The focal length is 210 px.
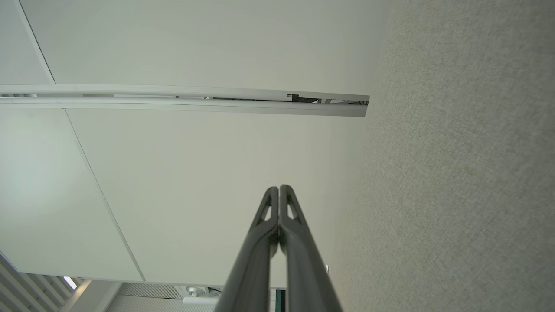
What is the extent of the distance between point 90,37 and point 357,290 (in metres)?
0.812

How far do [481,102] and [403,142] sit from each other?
0.097 metres

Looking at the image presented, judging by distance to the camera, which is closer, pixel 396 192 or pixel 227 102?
pixel 396 192

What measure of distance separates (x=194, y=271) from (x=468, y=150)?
110.2 cm

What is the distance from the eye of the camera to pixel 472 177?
147mm

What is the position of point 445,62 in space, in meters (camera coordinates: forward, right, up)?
(0.181, 0.146, 0.080)

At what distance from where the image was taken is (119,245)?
2.884ft

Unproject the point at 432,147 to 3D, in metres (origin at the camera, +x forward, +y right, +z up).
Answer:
(0.189, 0.139, 0.006)

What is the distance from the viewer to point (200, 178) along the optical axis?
2.352ft

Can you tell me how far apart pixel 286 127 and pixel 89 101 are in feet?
1.842

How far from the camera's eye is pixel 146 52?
0.537m

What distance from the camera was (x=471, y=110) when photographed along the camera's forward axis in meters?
0.151

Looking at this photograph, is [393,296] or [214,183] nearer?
[393,296]

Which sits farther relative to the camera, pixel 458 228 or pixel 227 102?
pixel 227 102

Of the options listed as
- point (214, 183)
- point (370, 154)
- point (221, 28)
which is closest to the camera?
point (370, 154)

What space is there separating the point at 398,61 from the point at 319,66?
30.6 centimetres

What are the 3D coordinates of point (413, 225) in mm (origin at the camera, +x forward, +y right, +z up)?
(208, 135, -70)

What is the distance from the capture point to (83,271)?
0.979m

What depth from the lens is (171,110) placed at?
1.971 ft

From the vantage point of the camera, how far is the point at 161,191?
74.4cm

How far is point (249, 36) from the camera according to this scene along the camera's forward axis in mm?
517

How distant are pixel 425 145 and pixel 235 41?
0.487 metres

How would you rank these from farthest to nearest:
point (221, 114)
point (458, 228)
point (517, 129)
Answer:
point (221, 114) > point (458, 228) > point (517, 129)
